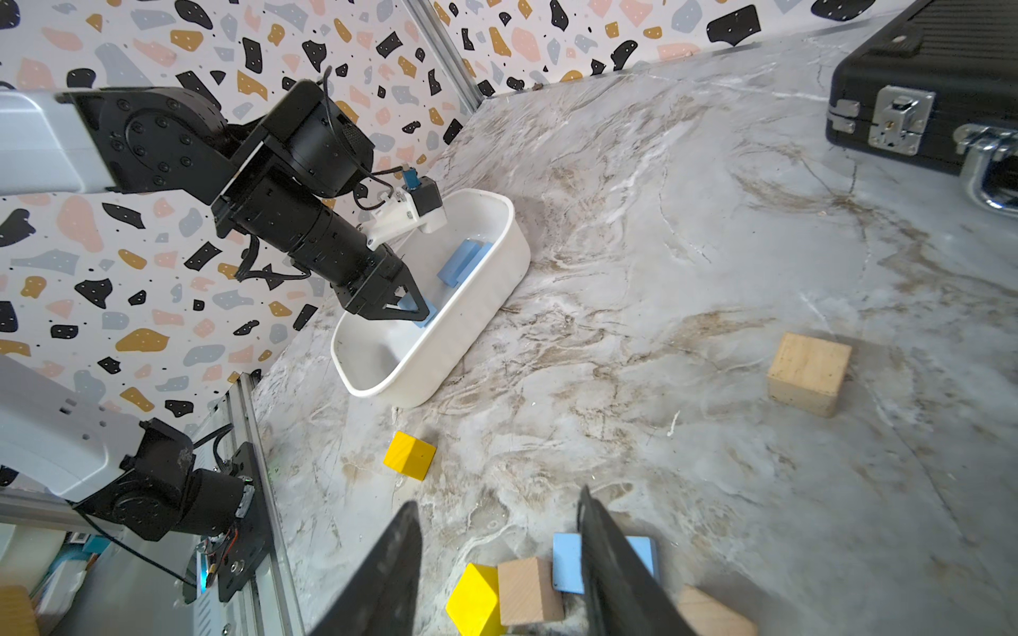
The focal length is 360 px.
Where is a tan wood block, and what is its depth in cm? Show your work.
Position in the image: (811, 361)
Endpoints: (796, 407), (817, 338)
Size in pixels = sqrt((817 - 796)**2 + (407 - 338)**2) = 72 px
Actual size ~ 3.8 cm
Depth = focal length * actual size / size in pixels = 360 * 3.8 / 72 = 19.0 cm
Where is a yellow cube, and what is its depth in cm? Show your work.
Position in the image: (411, 453)
Endpoints: (389, 447), (429, 464)
Size in pixels = sqrt((429 - 389)**2 + (464 - 447)**2) = 43 px
Actual size ~ 4.0 cm
Depth = focal length * actual size / size in pixels = 360 * 4.0 / 43 = 33.5 cm
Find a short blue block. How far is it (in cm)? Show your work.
Position in the image: (468, 248)
Endpoints: (445, 283), (472, 240)
Size in pixels = sqrt((472 - 445)**2 + (283 - 240)**2) = 51 px
Actual size ~ 6.4 cm
Depth = focal length * actual size / size in pixels = 360 * 6.4 / 51 = 45.2 cm
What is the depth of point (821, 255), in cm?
24.6
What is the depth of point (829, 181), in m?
0.270
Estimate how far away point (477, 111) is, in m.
0.752
